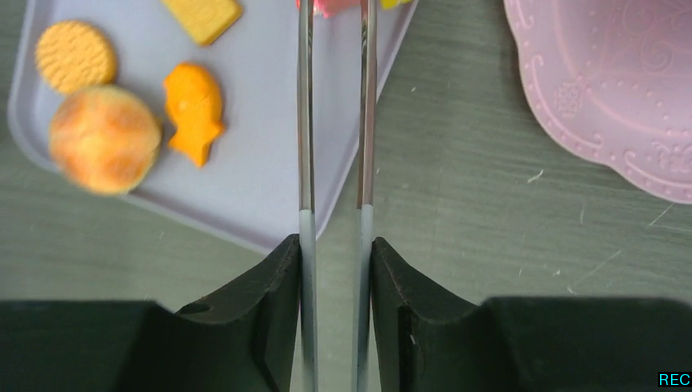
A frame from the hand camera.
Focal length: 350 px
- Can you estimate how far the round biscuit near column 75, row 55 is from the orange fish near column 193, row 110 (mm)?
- around 83 mm
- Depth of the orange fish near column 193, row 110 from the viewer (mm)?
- around 220 mm
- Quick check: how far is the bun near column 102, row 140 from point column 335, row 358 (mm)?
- around 217 mm
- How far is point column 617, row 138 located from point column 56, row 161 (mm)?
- around 350 mm
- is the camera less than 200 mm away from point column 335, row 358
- no
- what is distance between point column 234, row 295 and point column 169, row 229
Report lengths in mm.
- around 198 mm
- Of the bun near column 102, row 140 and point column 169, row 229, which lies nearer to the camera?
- the bun near column 102, row 140
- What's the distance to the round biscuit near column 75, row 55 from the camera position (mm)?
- around 220 mm
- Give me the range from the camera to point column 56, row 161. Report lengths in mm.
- around 213 mm
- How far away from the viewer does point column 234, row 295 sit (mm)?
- around 83 mm
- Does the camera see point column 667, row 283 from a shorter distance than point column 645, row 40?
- no
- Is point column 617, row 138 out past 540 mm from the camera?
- no
